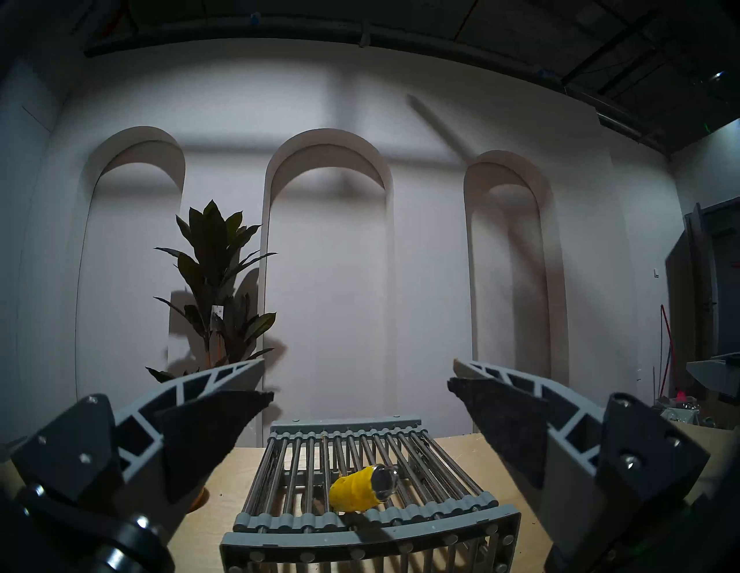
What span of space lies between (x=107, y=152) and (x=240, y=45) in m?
1.214

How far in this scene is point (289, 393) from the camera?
170.0cm

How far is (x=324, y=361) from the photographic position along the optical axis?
1.755 m

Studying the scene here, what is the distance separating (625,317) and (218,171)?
317.4cm

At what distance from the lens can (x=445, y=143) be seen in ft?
6.185

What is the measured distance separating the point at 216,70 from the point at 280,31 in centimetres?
58.2

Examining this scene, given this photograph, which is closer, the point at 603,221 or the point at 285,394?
the point at 285,394

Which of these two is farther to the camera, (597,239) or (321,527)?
(597,239)

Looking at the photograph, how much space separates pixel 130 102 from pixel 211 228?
4.440 feet

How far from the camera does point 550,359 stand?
2001mm

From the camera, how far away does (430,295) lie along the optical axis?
5.663ft

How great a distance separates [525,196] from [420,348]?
60.77 inches

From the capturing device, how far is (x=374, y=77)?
1868 mm

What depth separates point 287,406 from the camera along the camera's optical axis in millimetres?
1688

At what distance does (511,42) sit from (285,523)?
15.087 feet

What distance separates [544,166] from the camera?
2.012 meters

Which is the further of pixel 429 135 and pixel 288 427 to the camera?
pixel 429 135

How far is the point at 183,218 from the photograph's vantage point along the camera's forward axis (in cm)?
153.3

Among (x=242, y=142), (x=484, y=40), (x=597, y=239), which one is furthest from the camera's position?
(x=484, y=40)

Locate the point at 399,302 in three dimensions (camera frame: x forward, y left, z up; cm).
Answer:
(169.1, -21.8, -10.7)

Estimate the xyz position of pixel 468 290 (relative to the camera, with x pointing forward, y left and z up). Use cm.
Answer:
(176.3, -66.6, -3.8)

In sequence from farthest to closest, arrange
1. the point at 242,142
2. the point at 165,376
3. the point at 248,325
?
1. the point at 242,142
2. the point at 248,325
3. the point at 165,376

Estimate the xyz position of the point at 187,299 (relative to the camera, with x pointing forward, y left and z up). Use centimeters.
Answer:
(148.7, 98.0, -8.4)
